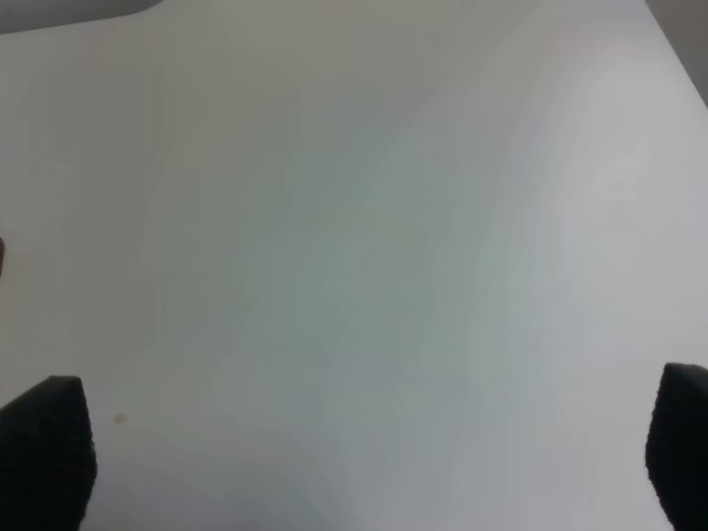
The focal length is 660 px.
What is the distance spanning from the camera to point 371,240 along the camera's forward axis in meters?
0.425

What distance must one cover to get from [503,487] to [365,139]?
26.0 centimetres

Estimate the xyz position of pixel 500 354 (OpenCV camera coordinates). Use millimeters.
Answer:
(82, 47, 369)

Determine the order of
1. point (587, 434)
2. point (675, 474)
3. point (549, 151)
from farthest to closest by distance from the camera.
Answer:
1. point (549, 151)
2. point (587, 434)
3. point (675, 474)

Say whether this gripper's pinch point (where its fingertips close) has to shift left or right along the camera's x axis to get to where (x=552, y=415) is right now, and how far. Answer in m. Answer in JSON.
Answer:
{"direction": "right", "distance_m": 0.099}

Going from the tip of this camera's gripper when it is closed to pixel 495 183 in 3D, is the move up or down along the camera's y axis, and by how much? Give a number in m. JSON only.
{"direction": "up", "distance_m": 0.088}

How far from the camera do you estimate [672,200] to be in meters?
0.421

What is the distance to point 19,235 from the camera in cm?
45.9

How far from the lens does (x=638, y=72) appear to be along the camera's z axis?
49.4 centimetres

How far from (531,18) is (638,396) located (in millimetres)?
333

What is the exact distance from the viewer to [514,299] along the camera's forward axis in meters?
0.389

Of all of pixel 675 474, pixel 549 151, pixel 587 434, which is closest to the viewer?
pixel 675 474

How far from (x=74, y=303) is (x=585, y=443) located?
308mm

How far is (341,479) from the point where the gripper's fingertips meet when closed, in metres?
0.229

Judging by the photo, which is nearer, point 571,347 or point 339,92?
point 571,347

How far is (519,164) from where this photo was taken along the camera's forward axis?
45.2 cm

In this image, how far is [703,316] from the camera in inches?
14.59

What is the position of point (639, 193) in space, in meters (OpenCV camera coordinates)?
(0.183, -0.049, 0.427)

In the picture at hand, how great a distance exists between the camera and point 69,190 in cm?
47.9

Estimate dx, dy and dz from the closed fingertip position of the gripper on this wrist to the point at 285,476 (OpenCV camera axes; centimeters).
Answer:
(-3.8, 7.4, 22.0)

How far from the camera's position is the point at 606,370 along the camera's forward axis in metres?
0.357

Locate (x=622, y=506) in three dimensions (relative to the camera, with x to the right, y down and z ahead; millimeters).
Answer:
(127, 111, 316)

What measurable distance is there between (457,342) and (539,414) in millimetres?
58

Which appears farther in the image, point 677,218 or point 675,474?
point 677,218

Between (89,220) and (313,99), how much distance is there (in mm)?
187

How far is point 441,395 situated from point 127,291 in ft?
0.676

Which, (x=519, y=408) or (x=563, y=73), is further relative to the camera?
(x=563, y=73)
